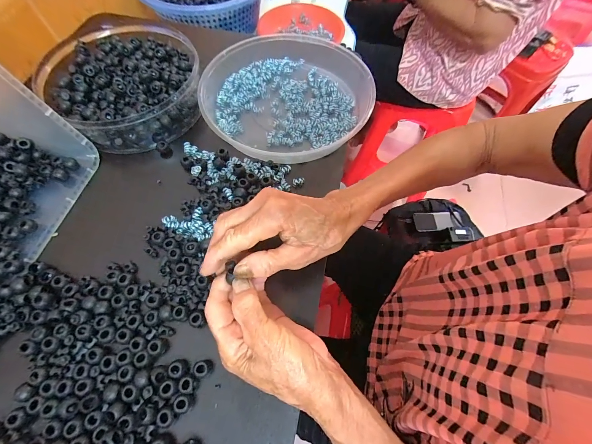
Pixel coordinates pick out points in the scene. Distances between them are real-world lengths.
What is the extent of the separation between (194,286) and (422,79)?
0.75 metres

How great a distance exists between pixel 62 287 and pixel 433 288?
0.40 metres

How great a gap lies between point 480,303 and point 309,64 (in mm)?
405

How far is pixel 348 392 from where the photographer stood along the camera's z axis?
0.22 m

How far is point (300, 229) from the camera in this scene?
21.7 cm

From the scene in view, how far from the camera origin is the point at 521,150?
272mm

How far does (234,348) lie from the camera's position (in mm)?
212

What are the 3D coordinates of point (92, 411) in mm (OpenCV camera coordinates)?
(-168, 157, 222)

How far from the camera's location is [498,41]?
1.891 ft

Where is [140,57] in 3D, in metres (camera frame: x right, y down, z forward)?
(-0.215, -0.229, 0.372)

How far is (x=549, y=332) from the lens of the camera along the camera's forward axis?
16.8cm

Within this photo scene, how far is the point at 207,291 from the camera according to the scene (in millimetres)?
270

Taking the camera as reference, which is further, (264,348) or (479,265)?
(479,265)

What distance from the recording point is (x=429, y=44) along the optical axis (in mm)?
685

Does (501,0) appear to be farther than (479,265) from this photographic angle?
Yes

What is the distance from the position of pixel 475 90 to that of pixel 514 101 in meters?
0.50

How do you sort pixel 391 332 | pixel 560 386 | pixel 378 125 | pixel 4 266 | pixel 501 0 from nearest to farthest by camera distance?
pixel 560 386, pixel 4 266, pixel 391 332, pixel 501 0, pixel 378 125

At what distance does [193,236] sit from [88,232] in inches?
8.03

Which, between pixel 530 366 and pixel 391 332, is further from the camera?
pixel 391 332

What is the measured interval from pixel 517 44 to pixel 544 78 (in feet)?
1.69

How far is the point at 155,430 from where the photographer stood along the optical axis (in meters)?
0.22

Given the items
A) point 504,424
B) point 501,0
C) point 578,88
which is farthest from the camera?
point 578,88

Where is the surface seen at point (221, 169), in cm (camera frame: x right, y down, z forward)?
(-9.4, -6.5, 33.5)
